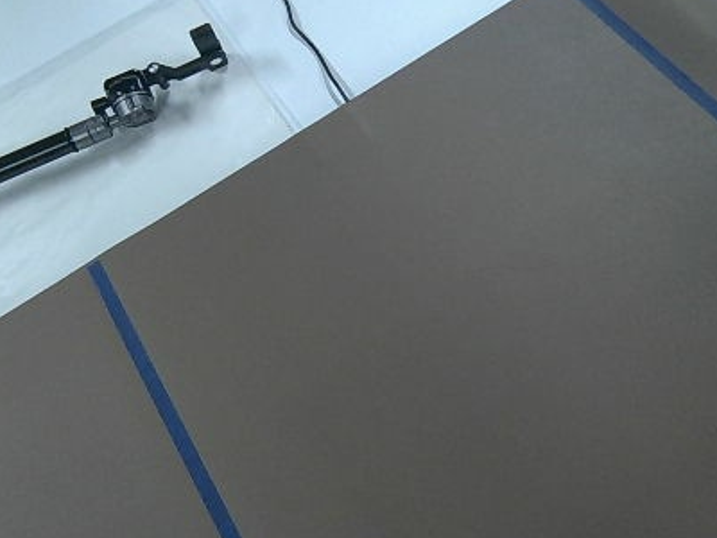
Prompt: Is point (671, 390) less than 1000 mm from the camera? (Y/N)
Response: Y

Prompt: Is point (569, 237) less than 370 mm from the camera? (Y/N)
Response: N

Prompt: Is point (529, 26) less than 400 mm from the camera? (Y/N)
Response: N

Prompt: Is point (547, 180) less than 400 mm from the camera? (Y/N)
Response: N

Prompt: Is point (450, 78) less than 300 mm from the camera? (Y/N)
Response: N

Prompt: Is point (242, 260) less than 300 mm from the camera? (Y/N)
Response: N

